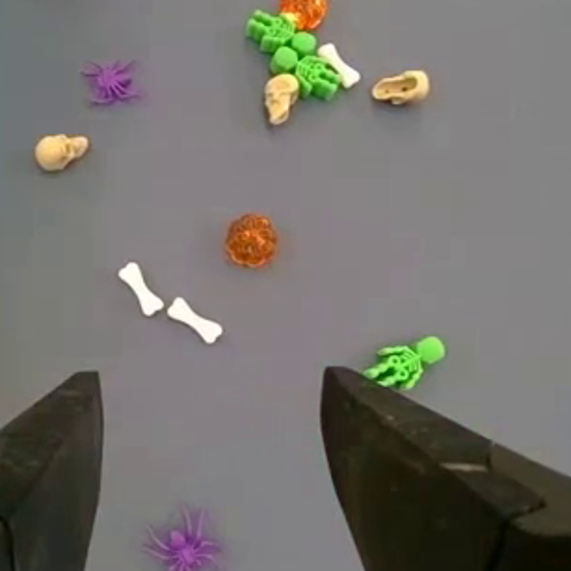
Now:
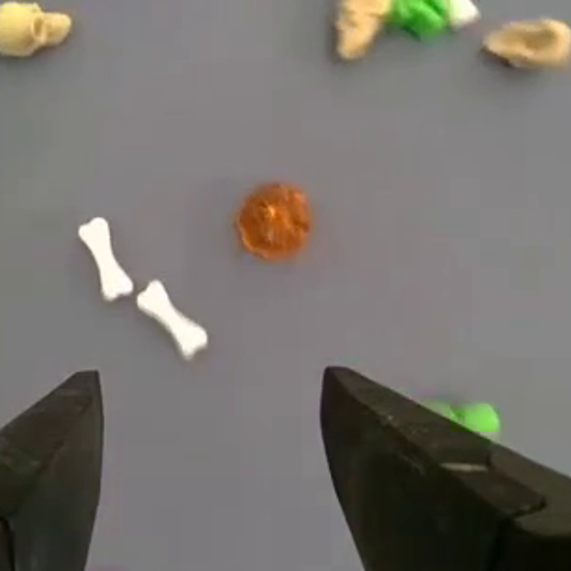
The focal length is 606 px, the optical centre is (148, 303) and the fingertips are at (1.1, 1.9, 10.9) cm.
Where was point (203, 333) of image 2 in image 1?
[219, 328]
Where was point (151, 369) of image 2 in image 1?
[182, 356]
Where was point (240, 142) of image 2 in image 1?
[217, 193]
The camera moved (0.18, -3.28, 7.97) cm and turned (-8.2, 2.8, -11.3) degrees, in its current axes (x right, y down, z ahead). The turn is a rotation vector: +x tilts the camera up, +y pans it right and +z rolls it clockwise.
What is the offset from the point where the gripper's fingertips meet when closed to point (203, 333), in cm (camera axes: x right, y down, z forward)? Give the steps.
Match in image 1: (219, 328)
Lens distortion: small
With the camera's turn undone = (219, 328) rotated by (8.2, -2.8, 11.3) degrees = (192, 252)
Shift in y = 252 - 333 = -81 px
Pixels from centre = 252 - 303 = -51 px
Depth = (focal length · move down - pixels from centre · move ahead) / shift = (606 · (-3.28) - (-51) · 7.97) / (-81) = (-1987.68 - (-406.47)) / (-81) = -1581.21 / (-81) = 19.5 cm
Right of the camera = (x - centre x) · depth / focal length = (203 - 148) · 19.5 / 606 = 1.8 cm
Down from the camera = (y - centre y) · depth / focal length = (333 - 303) · 19.5 / 606 = 1.0 cm
Offset = (right, down, depth) - fingertips = (1.8, 1.0, 19.5) - (1.1, 1.9, 10.9) = (0.7, -0.9, 8.6) cm
Would the fingertips close on that exact spot? no
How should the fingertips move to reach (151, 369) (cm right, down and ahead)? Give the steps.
Match in image 1: (182, 356)
Lens distortion: small
With the camera's turn undone = (182, 356) rotated by (8.2, -2.8, 11.3) degrees = (150, 272)
Shift in y = 272 - 369 = -97 px
Pixels from centre = 272 - 303 = -31 px
Depth = (focal length · move down - pixels from centre · move ahead) / shift = (606 · (-3.28) - (-31) · 7.97) / (-97) = (-1987.68 - (-247.07)) / (-97) = -1740.61 / (-97) = 17.9 cm
Right of the camera = (x - centre x) · depth / focal length = (151 - 148) · 17.9 / 606 = 0.1 cm
Down from the camera = (y - centre y) · depth / focal length = (369 - 303) · 17.9 / 606 = 1.9 cm
Offset = (right, down, depth) - fingertips = (0.1, 1.9, 17.9) - (1.1, 1.9, 10.9) = (-1.0, 0.0, 7.0) cm
Would the fingertips close on that exact spot? no
